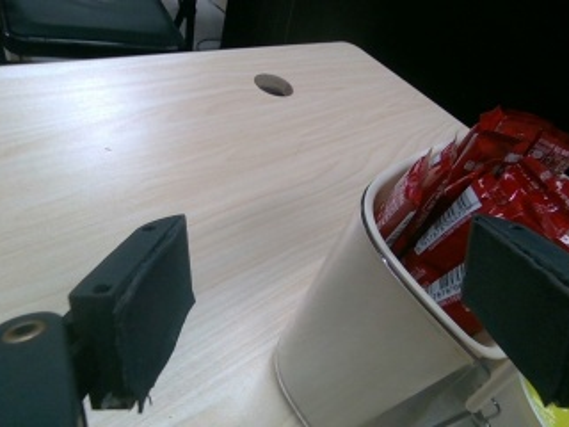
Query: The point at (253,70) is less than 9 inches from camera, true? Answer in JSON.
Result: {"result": false}
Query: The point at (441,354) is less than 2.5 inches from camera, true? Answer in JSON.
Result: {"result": false}
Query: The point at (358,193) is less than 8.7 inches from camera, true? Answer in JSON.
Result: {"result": false}
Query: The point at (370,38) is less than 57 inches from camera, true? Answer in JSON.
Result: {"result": true}
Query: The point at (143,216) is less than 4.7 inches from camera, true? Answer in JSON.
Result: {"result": false}
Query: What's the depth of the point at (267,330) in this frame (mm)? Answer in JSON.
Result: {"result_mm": 248}
